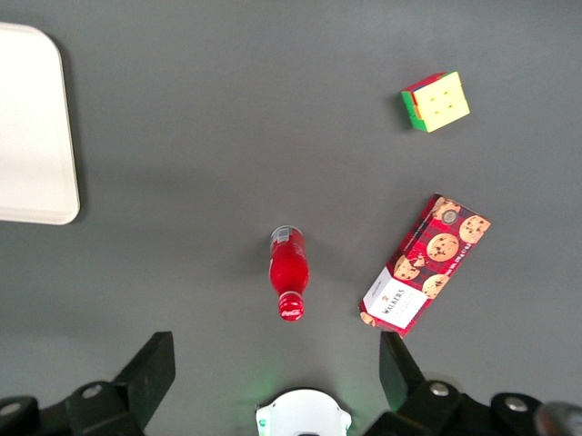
(1) Can I get the width of the cookie box?
(a) 1.9cm
(b) 0.9cm
(c) 9.3cm
(d) 4.3cm
Solution: c
(2) The length of the cookie box is what?
(a) 40.2cm
(b) 13.6cm
(c) 23.4cm
(d) 7.9cm
Solution: c
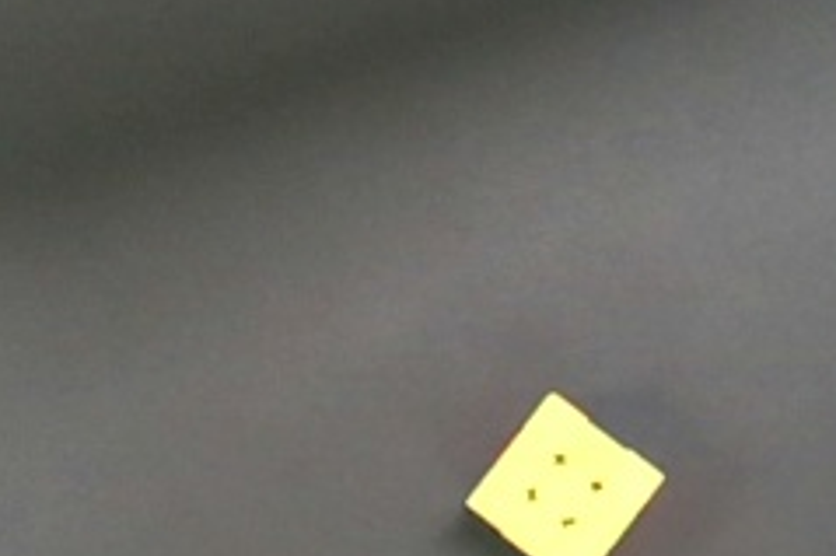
(3) Can I get the width of the colour cube?
(a) 24.9cm
(b) 2.8cm
(c) 5.8cm
(d) 12.0cm
Solution: c
